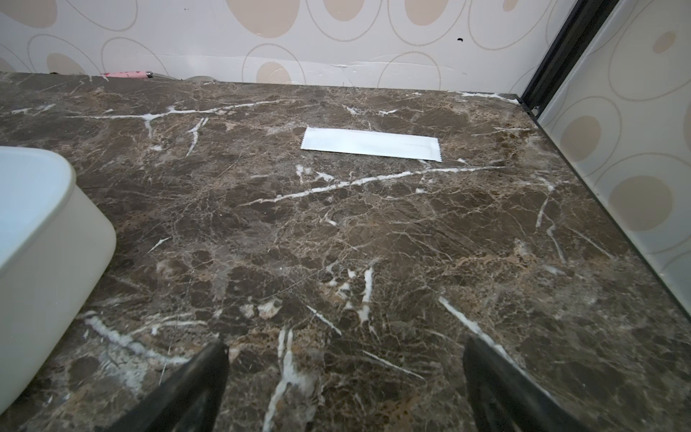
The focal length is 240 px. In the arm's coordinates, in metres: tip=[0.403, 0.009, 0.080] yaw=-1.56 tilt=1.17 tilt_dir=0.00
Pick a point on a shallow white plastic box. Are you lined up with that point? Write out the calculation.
Shallow white plastic box: at (61, 246)
Spot straight below the gripper: (342, 382)
Error right in the image ≈ -0.163 m
Error up in the image ≈ 0.051 m
Image right, in the arm's axes = (cos(yaw), sin(yaw)) = (cos(-1.56), sin(-1.56)) = (0.011, -1.000)
Image up, in the arm's axes = (-sin(yaw), cos(yaw)) = (1.000, 0.011)
Move = error right * image right + error up * image up = -0.163 * (0.011, -1.000) + 0.051 * (1.000, 0.011) = (0.049, 0.164) m
Goal = tip + move = (0.403, 0.009) + (0.049, 0.164) = (0.452, 0.173) m
Length of the move = sqrt(0.049^2 + 0.164^2) = 0.171 m
Lined up (within 0.02 m)? 0.171 >= 0.02, so no
